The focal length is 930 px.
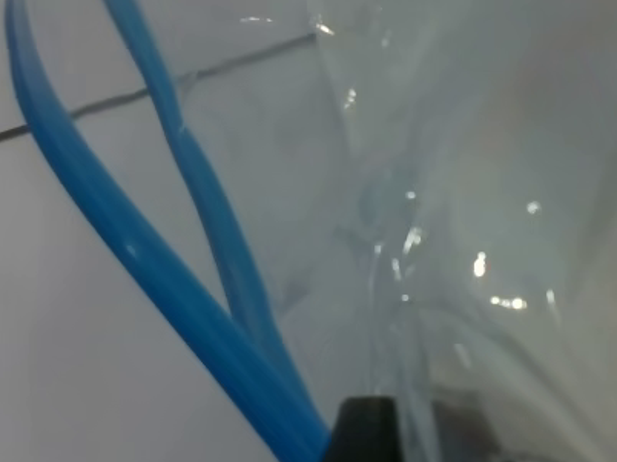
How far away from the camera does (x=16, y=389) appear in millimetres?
479

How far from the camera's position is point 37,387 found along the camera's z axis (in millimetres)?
480

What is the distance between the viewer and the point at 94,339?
480 mm

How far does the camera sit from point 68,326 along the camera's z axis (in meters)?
0.478

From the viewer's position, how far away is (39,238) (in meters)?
0.469

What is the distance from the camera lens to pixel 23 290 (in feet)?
1.548
